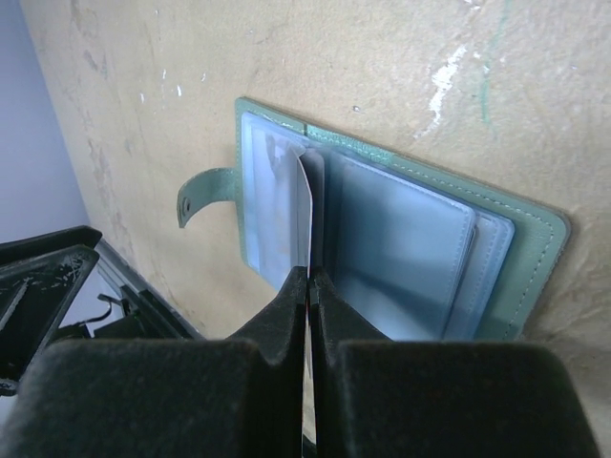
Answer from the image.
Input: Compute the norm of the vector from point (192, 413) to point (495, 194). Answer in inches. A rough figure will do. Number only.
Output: 4
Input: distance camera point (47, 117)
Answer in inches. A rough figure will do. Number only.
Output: 24
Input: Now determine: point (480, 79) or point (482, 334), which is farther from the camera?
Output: point (482, 334)
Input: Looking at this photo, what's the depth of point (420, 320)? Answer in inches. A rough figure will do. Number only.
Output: 6
